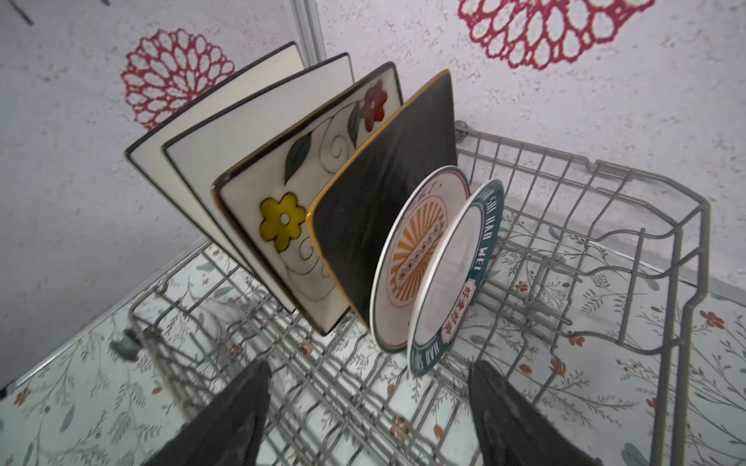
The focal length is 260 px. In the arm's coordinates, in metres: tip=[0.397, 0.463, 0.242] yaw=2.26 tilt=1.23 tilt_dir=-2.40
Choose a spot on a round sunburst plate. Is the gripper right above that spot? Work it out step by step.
Round sunburst plate: pixel (416, 249)
Spot straight below the gripper: (399, 447)
Offset right in the picture ≈ 0.035 m
Offset up in the picture ≈ 0.132 m
Picture right, in the arm's axes = (cos(yaw), sin(yaw)) = (cos(2.26), sin(2.26)) = (-0.636, 0.772)
Picture up, in the arm's axes = (-sin(yaw), cos(yaw)) = (-0.772, -0.636)
Move = offset right × picture right + offset up × picture up = 0.035 × (-0.636, 0.772) + 0.132 × (-0.772, -0.636) = (-0.124, -0.057) m
New position = tip + move = (0.397, 0.463) + (-0.124, -0.057) = (0.273, 0.406) m
Distance to move = √((-0.124)² + (-0.057)²) = 0.136 m
Lined up (within 0.02 m)? 0.136 ≥ 0.02, so no
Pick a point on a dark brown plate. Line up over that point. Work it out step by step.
Dark brown plate: pixel (387, 193)
Spot straight below the gripper: (399, 447)
Offset right in the picture ≈ 0.013 m, ignoring height (the point only appears left of the landing spot because of the viewpoint)
Offset up in the picture ≈ 0.149 m
Picture right, in the arm's axes = (cos(yaw), sin(yaw)) = (cos(2.26), sin(2.26)) = (-0.636, 0.772)
Picture up, in the arm's axes = (-sin(yaw), cos(yaw)) = (-0.772, -0.636)
Move = offset right × picture right + offset up × picture up = 0.013 × (-0.636, 0.772) + 0.149 × (-0.772, -0.636) = (-0.123, -0.085) m
New position = tip + move = (0.397, 0.463) + (-0.123, -0.085) = (0.274, 0.378) m
Distance to move = √((-0.123)² + (-0.085)²) = 0.150 m
Lined up before the move (within 0.02 m)? 0.150 ≥ 0.02, so no
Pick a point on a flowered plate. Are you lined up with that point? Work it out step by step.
Flowered plate: pixel (307, 181)
Spot straight below the gripper: (399, 447)
Offset right in the picture ≈ -0.056 m
Offset up in the picture ≈ 0.158 m
Picture right, in the arm's axes = (cos(yaw), sin(yaw)) = (cos(2.26), sin(2.26)) = (-0.636, 0.772)
Picture up, in the arm's axes = (-sin(yaw), cos(yaw)) = (-0.772, -0.636)
Move = offset right × picture right + offset up × picture up = -0.056 × (-0.636, 0.772) + 0.158 × (-0.772, -0.636) = (-0.086, -0.144) m
New position = tip + move = (0.397, 0.463) + (-0.086, -0.144) = (0.311, 0.319) m
Distance to move = √((-0.086)² + (-0.144)²) = 0.168 m
Lined up (within 0.02 m)? 0.168 ≥ 0.02, so no
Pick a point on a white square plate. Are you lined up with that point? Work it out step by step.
White square plate: pixel (213, 122)
Spot straight below the gripper: (399, 447)
Offset right in the picture ≈ -0.133 m
Offset up in the picture ≈ 0.191 m
Picture right, in the arm's axes = (cos(yaw), sin(yaw)) = (cos(2.26), sin(2.26)) = (-0.636, 0.772)
Picture up, in the arm's axes = (-sin(yaw), cos(yaw)) = (-0.772, -0.636)
Move = offset right × picture right + offset up × picture up = -0.133 × (-0.636, 0.772) + 0.191 × (-0.772, -0.636) = (-0.063, -0.224) m
New position = tip + move = (0.397, 0.463) + (-0.063, -0.224) = (0.334, 0.239) m
Distance to move = √((-0.063)² + (-0.224)²) = 0.233 m
Lined up (within 0.02 m)? 0.233 ≥ 0.02, so no
